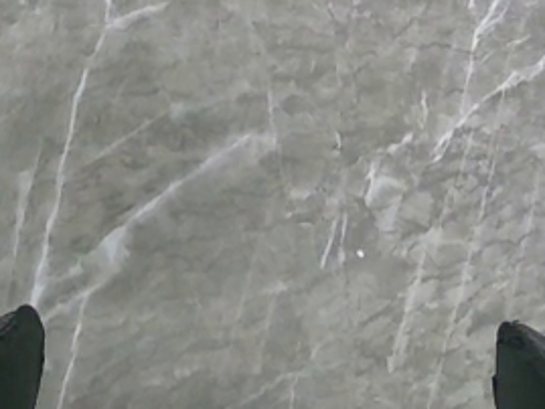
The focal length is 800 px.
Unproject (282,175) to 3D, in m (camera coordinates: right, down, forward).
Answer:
(0.005, -0.013, 0.370)

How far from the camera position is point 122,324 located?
33.0 cm

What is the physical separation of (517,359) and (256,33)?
265mm

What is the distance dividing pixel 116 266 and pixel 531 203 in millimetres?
236

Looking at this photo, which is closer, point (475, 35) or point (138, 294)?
point (138, 294)

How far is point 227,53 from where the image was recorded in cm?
36.5

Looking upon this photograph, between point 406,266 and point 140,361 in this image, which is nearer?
point 140,361

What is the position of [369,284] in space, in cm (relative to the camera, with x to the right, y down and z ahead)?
(4.8, 3.9, 38.5)

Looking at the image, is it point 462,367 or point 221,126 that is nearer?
point 221,126

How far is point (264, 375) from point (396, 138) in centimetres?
13.7

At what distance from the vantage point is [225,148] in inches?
14.14

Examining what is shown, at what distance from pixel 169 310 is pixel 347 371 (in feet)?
0.31

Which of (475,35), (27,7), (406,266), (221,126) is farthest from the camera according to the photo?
(475,35)

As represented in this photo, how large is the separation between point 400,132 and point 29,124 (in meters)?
0.18

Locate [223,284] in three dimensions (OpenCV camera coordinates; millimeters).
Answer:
(-21, 36, 352)

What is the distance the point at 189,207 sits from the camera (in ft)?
1.14

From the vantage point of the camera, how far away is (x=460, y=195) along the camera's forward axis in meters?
0.42

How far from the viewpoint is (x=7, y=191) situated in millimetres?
316

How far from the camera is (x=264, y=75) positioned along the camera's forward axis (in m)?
0.37

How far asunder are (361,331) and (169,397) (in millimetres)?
101

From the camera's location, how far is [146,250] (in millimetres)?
338

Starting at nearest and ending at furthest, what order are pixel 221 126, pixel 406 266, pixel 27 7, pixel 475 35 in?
pixel 27 7
pixel 221 126
pixel 406 266
pixel 475 35

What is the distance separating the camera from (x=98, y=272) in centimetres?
32.8
